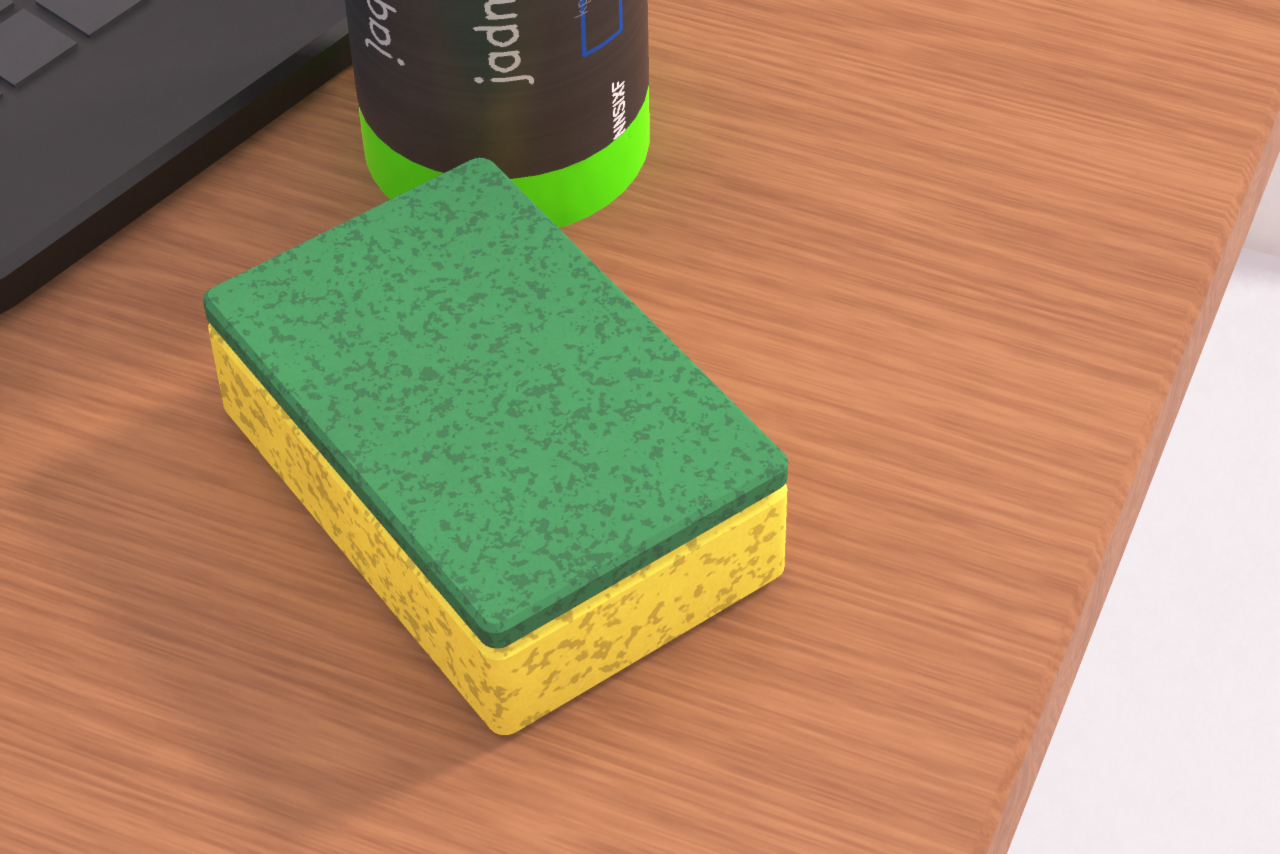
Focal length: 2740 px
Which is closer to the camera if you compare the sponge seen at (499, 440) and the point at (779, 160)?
the sponge seen at (499, 440)
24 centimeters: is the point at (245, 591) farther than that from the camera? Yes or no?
yes
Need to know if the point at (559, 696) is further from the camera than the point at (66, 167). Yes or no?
no
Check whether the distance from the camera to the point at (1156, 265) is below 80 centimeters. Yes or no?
yes
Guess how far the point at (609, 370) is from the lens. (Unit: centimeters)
about 45.1 centimeters
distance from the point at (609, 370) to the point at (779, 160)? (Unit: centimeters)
about 9.3 centimeters
